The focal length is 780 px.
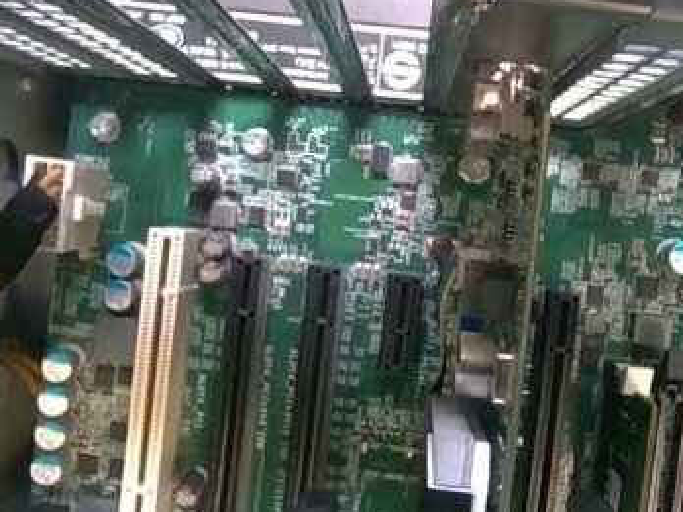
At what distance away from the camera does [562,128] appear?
20.2 cm

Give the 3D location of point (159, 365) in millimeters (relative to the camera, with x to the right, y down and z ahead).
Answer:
(-46, 28, 201)

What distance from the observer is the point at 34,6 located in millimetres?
132

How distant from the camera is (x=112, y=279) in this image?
0.212m

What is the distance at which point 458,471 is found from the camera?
0.137 meters

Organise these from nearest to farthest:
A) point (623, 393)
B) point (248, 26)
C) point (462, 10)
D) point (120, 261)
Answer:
point (462, 10), point (248, 26), point (623, 393), point (120, 261)

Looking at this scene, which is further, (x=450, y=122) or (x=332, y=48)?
(x=450, y=122)

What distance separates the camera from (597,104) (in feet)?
0.538

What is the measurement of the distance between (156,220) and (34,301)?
0.038 m

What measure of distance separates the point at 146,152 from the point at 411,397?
0.321 feet

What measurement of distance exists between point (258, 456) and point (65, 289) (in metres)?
0.069

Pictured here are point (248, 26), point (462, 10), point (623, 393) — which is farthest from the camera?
point (623, 393)

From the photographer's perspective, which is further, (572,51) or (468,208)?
(468,208)

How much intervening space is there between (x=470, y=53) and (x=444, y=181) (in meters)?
0.078

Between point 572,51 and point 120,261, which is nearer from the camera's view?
point 572,51

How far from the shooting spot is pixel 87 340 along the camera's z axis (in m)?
0.216

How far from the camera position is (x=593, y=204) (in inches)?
7.96

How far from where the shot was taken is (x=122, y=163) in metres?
0.213

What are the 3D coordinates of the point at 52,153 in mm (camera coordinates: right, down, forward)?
(-80, -28, 217)

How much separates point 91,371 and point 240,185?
0.065 meters

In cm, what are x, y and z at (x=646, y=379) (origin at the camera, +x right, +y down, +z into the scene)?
(7.4, 3.0, 18.4)

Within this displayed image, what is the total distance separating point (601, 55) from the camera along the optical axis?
0.373ft

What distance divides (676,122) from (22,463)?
0.667 feet
